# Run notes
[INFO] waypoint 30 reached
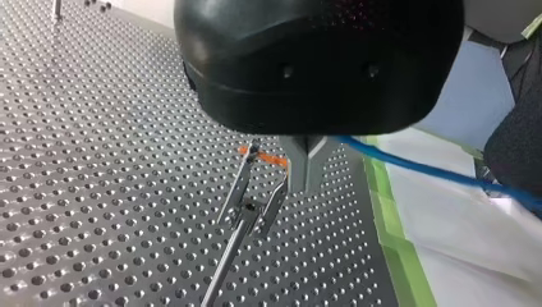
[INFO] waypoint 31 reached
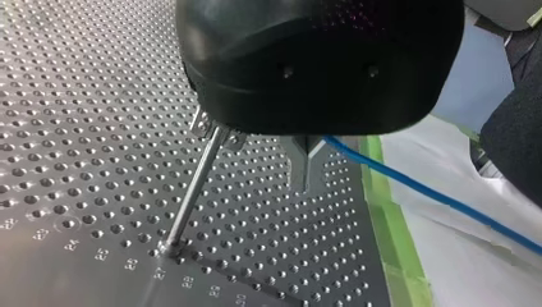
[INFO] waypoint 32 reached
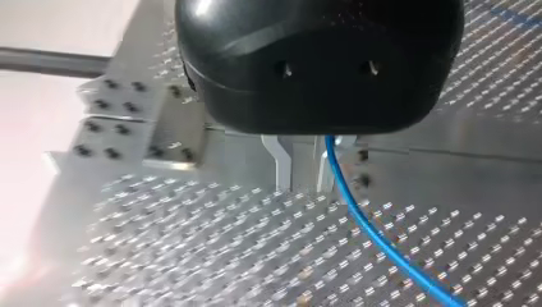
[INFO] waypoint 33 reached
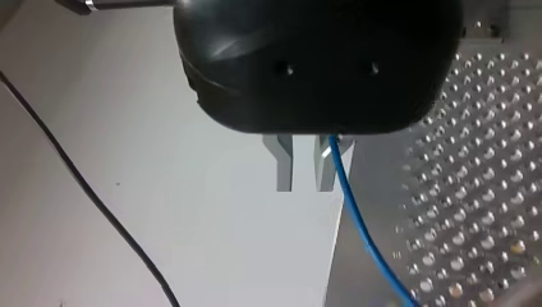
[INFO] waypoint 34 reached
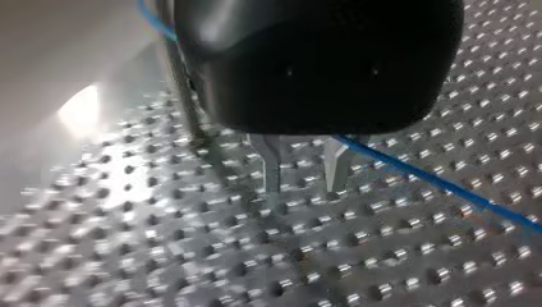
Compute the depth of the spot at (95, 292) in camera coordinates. approx. 0.188m
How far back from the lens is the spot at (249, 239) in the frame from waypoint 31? approx. 0.328m
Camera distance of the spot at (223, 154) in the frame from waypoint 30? approx. 0.500m
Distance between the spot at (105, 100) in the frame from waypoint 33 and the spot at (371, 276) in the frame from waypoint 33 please approx. 1.684m
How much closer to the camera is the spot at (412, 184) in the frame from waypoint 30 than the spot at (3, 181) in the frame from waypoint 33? 0.895m
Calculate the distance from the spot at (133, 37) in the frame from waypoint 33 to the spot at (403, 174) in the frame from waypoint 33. approx. 1.869m
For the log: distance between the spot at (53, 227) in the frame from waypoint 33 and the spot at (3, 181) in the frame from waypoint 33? approx. 0.384m
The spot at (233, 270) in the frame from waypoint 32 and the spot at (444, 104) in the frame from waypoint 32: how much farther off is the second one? approx. 0.108m
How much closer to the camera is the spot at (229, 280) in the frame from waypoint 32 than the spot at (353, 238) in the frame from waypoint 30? 0.145m
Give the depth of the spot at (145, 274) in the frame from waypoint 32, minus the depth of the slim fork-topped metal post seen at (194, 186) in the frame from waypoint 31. 0.061m
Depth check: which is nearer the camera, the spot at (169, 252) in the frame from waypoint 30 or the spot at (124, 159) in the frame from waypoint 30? the spot at (169, 252) in the frame from waypoint 30
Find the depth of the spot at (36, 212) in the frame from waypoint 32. approx. 0.363m
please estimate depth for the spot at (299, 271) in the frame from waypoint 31 approx. 0.324m
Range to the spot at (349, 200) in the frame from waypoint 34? approx. 0.212m
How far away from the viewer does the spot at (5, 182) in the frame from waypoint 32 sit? approx. 0.385m
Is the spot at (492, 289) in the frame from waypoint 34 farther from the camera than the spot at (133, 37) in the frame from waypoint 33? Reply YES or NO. NO
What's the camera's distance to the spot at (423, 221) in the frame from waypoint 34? approx. 0.199m
